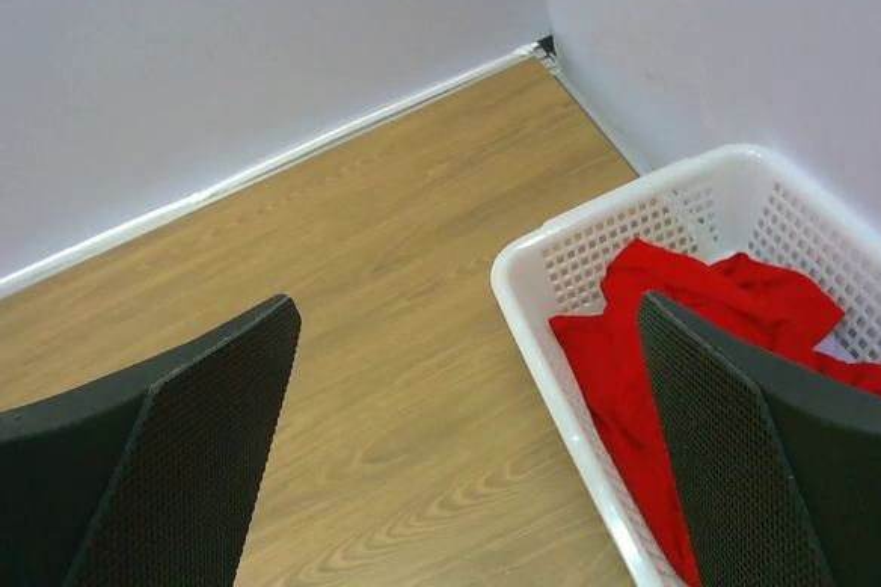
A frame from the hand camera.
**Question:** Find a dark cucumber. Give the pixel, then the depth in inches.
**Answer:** I can't find the dark cucumber in this picture.

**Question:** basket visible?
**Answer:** Yep

